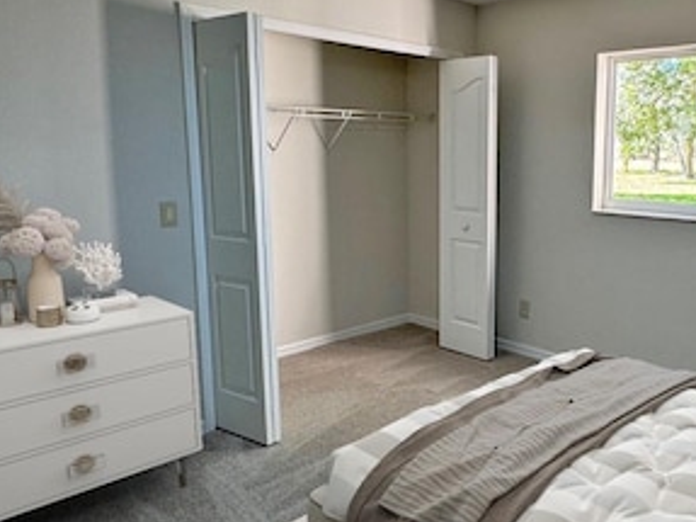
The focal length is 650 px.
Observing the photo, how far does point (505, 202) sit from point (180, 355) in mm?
2362

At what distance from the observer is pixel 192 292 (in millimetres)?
3486

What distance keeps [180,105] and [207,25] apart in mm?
395

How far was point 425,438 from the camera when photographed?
2132mm

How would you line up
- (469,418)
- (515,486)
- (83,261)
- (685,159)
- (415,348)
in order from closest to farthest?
(515,486) → (469,418) → (83,261) → (685,159) → (415,348)

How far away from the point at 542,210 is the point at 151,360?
2.48m

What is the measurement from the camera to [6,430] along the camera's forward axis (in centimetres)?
258

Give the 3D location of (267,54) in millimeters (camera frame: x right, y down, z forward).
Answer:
(-451, -1314, 4296)

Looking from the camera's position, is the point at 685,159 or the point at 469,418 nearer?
the point at 469,418

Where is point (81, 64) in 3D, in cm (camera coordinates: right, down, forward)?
(-107, -84, 306)

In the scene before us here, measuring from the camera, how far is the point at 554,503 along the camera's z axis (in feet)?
5.51

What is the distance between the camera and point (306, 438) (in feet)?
11.1

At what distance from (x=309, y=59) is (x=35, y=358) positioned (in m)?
2.65

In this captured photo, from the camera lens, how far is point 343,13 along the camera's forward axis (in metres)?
3.77

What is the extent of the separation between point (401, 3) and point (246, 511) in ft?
9.63

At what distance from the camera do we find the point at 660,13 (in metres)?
3.31

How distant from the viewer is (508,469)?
1848 mm

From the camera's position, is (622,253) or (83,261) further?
(622,253)

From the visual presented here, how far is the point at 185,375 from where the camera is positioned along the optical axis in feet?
9.68

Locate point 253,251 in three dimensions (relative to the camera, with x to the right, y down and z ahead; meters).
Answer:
(-0.39, -0.05, 3.22)

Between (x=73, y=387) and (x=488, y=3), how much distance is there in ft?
10.8

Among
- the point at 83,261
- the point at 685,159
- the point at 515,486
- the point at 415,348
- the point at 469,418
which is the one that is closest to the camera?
the point at 515,486
